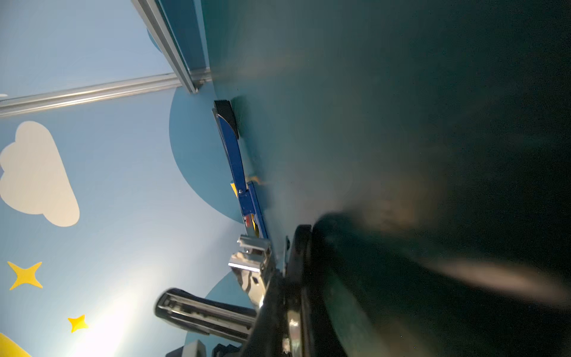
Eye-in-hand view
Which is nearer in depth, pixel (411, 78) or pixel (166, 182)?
pixel (411, 78)
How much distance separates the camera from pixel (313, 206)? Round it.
10 centimeters
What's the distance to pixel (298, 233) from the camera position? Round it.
11 centimeters
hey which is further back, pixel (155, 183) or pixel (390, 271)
pixel (155, 183)
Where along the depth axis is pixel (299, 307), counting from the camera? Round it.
7 centimeters
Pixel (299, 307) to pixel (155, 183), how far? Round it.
79 centimeters
